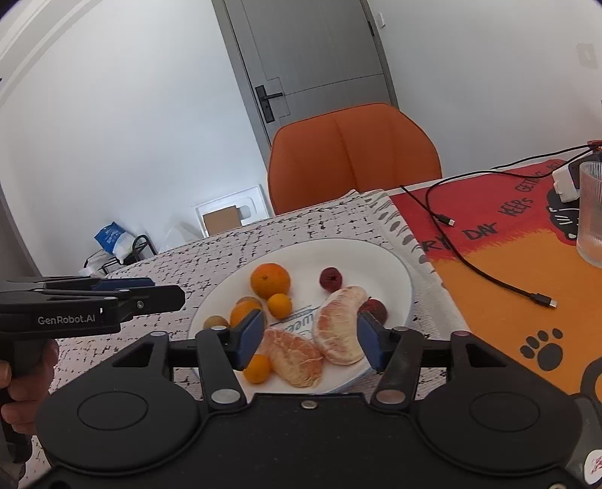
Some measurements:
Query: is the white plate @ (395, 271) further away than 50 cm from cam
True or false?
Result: False
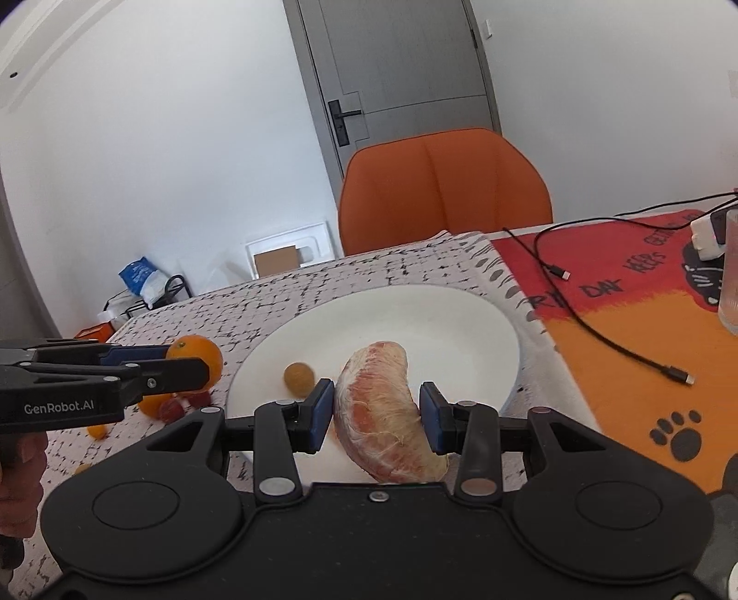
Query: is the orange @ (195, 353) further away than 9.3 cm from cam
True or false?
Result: True
